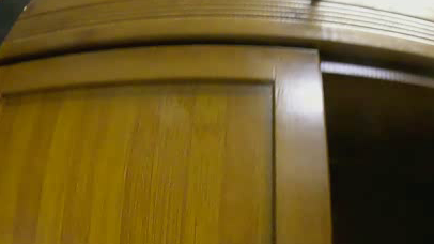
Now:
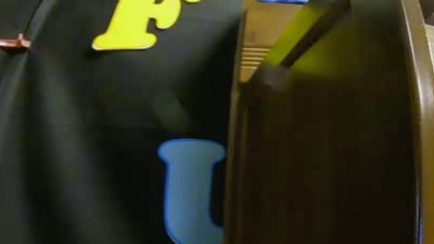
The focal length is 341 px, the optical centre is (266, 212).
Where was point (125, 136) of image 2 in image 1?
hidden
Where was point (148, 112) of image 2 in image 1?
hidden
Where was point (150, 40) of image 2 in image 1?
hidden
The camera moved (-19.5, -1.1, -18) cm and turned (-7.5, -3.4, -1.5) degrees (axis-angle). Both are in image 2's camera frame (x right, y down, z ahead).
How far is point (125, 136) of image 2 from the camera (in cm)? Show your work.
Match in image 1: hidden, so can't triangulate
Estimated depth ≈ 77.4 cm
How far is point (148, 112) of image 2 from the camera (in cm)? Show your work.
Match in image 1: hidden, so can't triangulate
Estimated depth ≈ 78.5 cm
